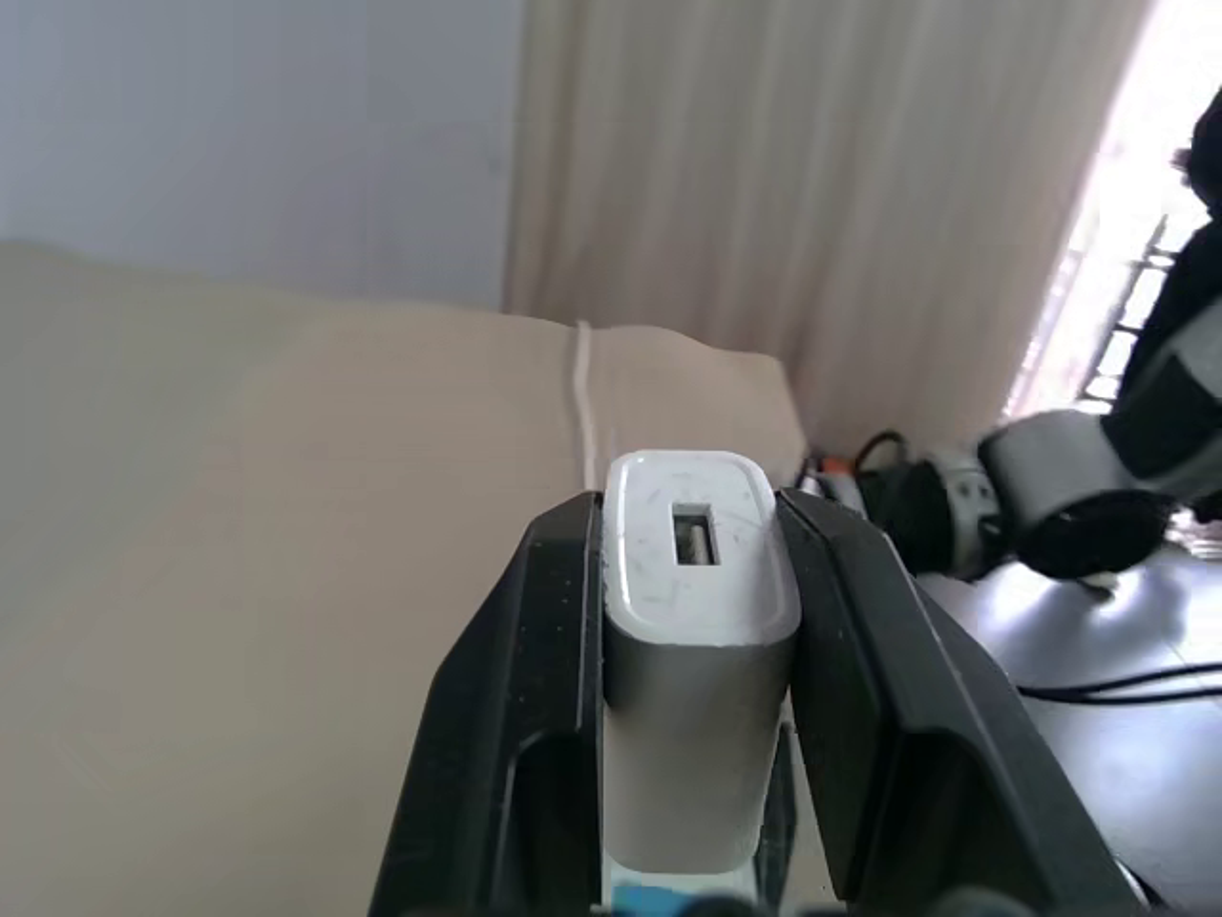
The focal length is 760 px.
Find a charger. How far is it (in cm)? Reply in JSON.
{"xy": [699, 612], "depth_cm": 7.9}
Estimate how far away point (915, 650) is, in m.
0.07
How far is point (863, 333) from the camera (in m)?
1.51
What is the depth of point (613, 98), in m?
1.33
